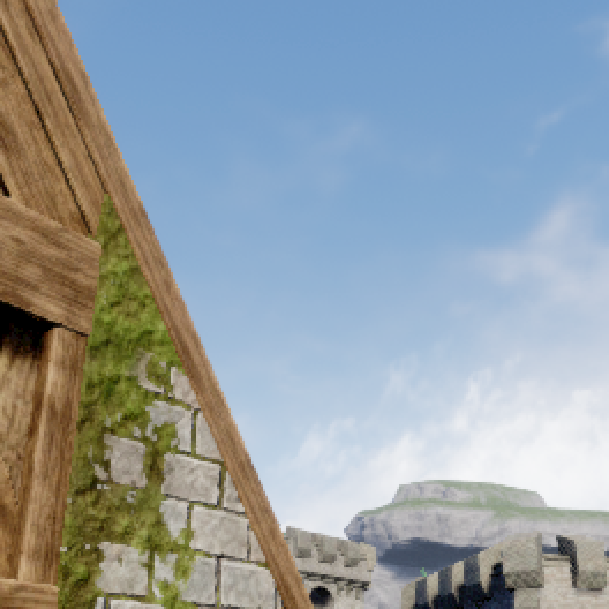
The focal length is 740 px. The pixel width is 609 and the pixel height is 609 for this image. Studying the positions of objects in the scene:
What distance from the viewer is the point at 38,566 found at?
7.53 feet

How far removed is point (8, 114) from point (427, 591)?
32557 millimetres

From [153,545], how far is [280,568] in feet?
1.95

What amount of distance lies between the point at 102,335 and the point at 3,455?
0.54 m

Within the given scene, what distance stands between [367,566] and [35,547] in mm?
55414

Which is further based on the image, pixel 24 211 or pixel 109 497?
pixel 24 211

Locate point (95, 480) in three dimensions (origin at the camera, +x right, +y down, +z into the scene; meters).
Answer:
(-0.68, 0.61, 2.54)

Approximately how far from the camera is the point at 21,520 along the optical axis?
2365 mm

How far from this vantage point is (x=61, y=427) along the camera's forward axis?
8.35 feet

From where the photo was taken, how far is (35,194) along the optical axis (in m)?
2.91

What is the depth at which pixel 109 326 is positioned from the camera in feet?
9.29

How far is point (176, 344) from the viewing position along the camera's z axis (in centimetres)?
301

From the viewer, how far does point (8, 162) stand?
2.88m

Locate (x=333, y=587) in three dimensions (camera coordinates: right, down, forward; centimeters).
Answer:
(209, 2068, 5130)

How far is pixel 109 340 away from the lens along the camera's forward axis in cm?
281

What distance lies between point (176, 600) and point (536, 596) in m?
26.0

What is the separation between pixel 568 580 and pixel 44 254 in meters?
27.6

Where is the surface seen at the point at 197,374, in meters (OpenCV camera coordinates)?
(-0.41, 0.30, 3.02)

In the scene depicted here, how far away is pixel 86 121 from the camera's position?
313cm
